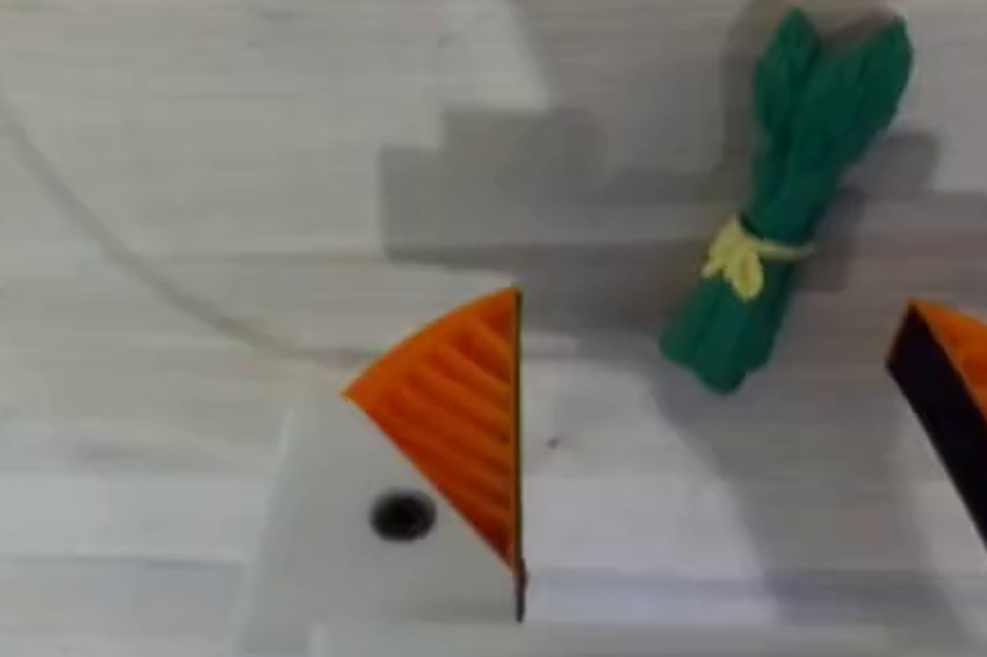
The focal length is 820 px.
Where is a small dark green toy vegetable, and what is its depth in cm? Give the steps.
Location: (782, 197)
Edge pixels: (687, 366), (852, 35)
Apparent size = √((852 - 687)² + (366 - 35)²) = 370 px
True size ≈ 9.4 cm
Depth = focal length · true size / apparent size = 820 · 9.4 / 370 = 20.8 cm
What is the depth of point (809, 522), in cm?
27.3
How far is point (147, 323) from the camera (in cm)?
27.0
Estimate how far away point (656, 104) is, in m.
0.214
